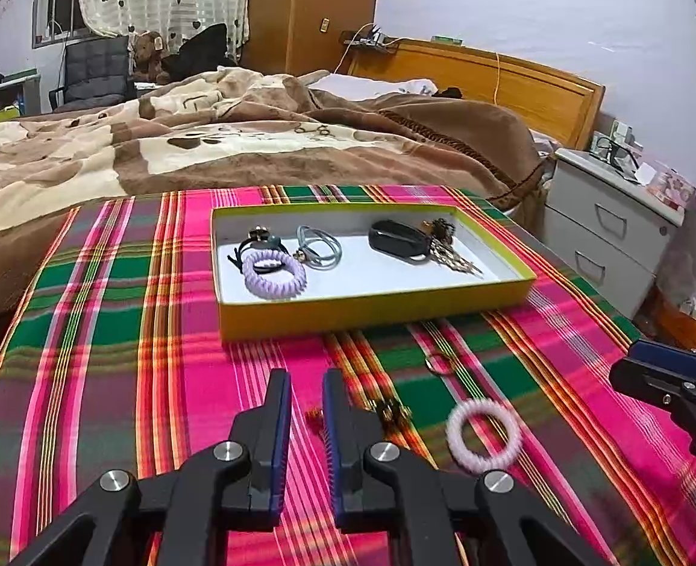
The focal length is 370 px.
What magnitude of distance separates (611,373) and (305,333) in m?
0.200

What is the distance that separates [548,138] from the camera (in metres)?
1.066

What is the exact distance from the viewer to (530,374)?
26.0 centimetres

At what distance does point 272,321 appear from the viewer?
0.241 metres

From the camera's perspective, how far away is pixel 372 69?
187.0 cm

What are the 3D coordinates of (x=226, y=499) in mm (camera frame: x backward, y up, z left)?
(-64, -45, 24)

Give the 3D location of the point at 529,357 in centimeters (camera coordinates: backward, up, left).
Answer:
(-27.5, -6.0, -15.0)

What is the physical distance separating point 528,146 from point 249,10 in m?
2.199

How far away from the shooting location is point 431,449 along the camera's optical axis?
0.647ft

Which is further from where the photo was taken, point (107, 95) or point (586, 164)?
point (107, 95)

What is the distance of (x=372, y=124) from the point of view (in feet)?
3.571

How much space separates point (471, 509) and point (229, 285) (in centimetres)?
26.3

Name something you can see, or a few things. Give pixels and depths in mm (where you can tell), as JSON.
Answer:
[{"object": "purple coil hair tie", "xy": [275, 273]}, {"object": "black band", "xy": [396, 238]}, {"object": "pink-white coil tie", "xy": [484, 434]}, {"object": "brown blanket", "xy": [195, 145], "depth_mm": 744}, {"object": "yellow-rimmed white tray", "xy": [375, 303], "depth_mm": 263}, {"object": "plaid cloth", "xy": [104, 319], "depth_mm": 232}]

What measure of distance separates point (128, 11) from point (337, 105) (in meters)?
1.791

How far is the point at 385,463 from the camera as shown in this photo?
7.5cm

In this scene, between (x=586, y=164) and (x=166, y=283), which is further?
(x=586, y=164)

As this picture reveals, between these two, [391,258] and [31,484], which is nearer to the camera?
[31,484]

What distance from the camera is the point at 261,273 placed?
31.1cm
